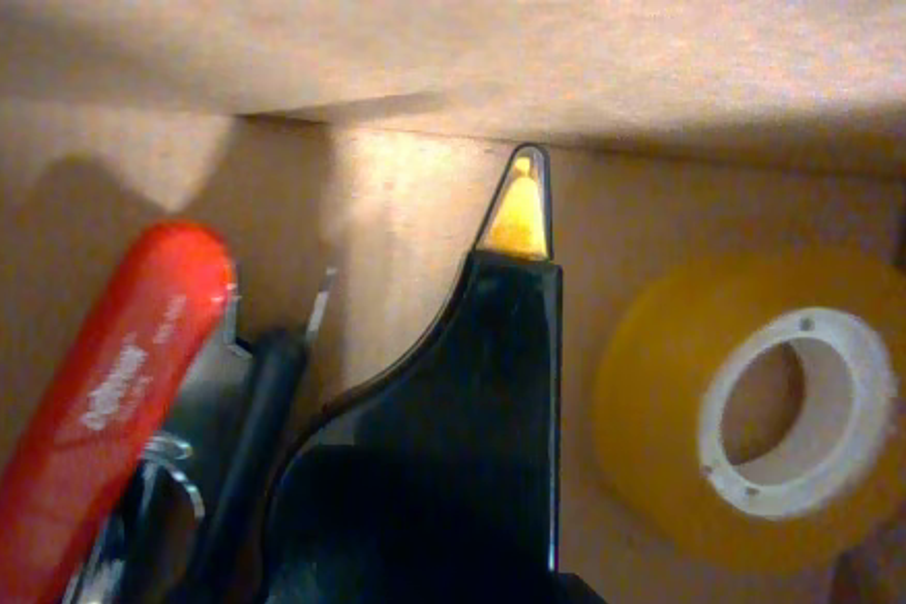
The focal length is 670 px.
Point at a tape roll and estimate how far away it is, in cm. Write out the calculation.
Location: (768, 514)
Edge pixels: (769, 255), (769, 569)
Apparent size = 569 - 255 = 314 px
Real size ≈ 5.5 cm
Depth = focal length × real size / apparent size = 670 × 5.5 / 314 = 11.7 cm
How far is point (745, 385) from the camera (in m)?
0.13
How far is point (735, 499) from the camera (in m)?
0.11
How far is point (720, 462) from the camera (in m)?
0.11
